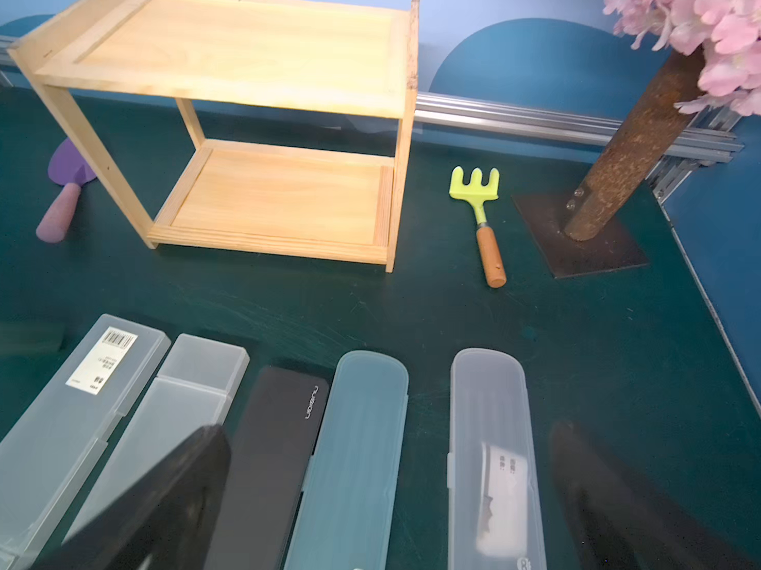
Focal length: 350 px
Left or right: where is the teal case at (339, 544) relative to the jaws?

Left for the teal case at (339, 544).

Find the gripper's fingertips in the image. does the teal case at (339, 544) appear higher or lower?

In the image, the teal case at (339, 544) appears lower than the gripper's fingertips.

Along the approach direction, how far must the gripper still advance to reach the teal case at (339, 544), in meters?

About 0.089 m along the axis.

